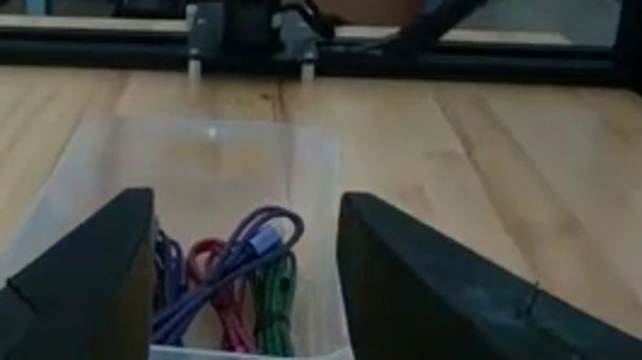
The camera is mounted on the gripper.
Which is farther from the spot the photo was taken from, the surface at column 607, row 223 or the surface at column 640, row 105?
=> The surface at column 640, row 105.
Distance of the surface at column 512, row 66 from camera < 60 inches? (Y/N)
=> Y.
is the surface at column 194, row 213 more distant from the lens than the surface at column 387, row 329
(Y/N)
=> Y.
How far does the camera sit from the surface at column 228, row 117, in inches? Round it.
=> Roughly 25 inches.
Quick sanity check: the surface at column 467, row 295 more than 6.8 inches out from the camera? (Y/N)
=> N.
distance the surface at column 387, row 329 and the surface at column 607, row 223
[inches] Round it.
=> Roughly 19 inches.
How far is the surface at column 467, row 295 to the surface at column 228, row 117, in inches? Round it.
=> Roughly 23 inches.
